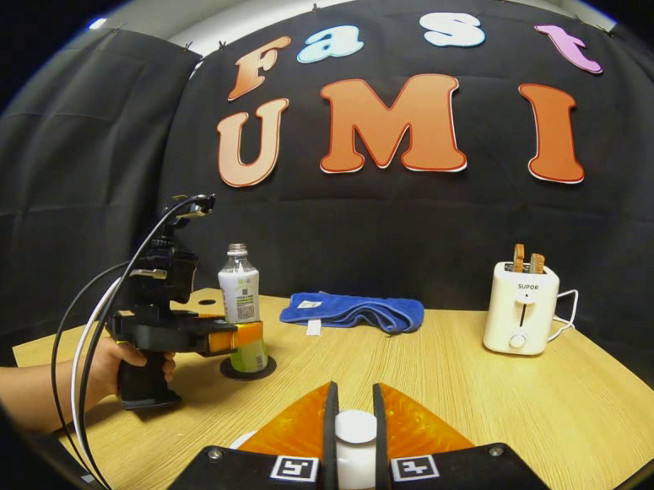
| blue cloth position in the image | [354, 310] |
| depth of the spot at [244, 203] (mm) | 844 |
| white toaster (x, y) | [522, 315] |
| front-most of the spot at [562, 195], the spot at [145, 396] | spot at [145, 396] |
